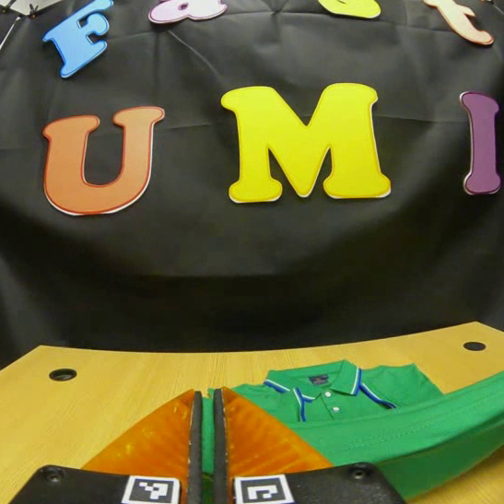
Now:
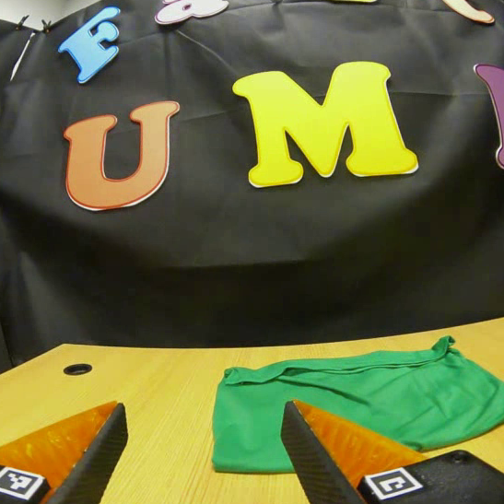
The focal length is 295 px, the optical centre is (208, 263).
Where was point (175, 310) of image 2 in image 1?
[151, 315]
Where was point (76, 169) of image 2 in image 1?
[54, 169]
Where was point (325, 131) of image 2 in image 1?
[307, 152]
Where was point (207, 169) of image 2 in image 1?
[189, 181]
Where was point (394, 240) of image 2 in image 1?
[360, 259]
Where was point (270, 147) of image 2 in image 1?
[252, 164]
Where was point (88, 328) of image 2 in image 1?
[62, 330]
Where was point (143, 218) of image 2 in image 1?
[122, 226]
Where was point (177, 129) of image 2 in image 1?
[161, 137]
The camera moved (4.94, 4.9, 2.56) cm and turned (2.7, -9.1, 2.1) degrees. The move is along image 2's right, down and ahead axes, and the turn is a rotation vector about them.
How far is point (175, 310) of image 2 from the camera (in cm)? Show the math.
Match in image 1: (151, 315)
Lens distortion: too large to triangulate
Depth by eye ≈ 59.4 cm
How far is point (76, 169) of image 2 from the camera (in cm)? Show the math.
Match in image 1: (54, 169)
Lens distortion: too large to triangulate
Depth by eye ≈ 61.6 cm
